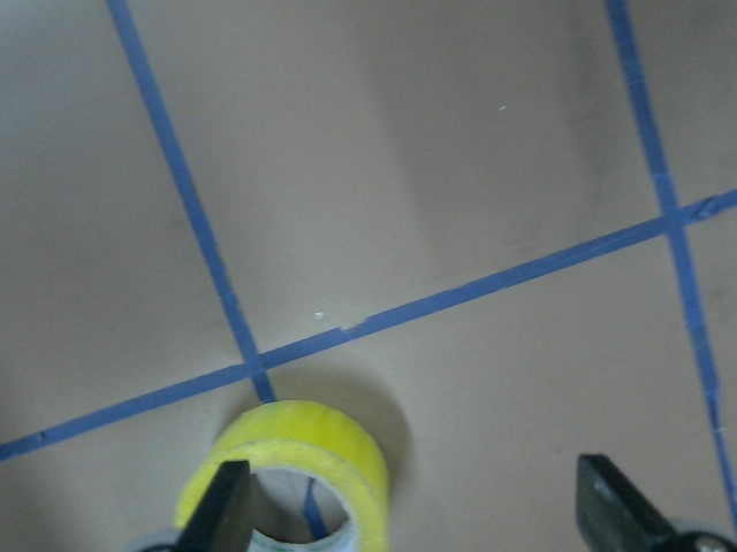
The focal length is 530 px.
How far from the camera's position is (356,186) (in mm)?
289

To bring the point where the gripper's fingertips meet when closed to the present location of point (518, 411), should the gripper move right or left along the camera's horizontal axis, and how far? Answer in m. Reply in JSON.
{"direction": "right", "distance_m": 0.073}

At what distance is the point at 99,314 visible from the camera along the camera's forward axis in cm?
30.5

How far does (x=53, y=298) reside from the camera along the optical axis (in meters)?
0.304

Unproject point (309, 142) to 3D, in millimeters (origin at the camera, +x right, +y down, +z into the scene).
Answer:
(-36, -70, 286)

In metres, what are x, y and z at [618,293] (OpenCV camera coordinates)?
(0.136, 0.012, 0.297)

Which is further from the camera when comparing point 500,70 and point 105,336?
point 105,336

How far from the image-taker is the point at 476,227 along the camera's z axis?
0.958ft

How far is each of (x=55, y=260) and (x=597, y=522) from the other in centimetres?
29.7

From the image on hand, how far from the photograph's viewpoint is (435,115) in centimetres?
28.2

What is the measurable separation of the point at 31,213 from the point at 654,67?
0.346 meters

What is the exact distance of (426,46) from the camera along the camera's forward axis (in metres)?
0.276

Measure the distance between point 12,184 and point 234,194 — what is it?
124 millimetres

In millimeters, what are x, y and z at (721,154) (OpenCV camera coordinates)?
(185, -63, 283)

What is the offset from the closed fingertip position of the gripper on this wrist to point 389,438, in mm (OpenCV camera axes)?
(-2, 39, 155)

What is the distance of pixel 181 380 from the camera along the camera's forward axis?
1.020ft

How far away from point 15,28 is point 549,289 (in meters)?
0.320

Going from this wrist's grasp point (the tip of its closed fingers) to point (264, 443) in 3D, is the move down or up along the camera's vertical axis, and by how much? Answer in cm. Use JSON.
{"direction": "down", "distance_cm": 2.6}

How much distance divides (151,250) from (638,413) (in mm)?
294

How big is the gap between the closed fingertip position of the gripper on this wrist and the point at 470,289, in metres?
0.153

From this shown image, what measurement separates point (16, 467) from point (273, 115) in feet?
0.866

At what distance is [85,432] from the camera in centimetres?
31.7

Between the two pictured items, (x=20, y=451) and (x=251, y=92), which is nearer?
(x=251, y=92)

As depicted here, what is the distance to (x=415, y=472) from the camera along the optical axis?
1.044ft

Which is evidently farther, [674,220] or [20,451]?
[20,451]
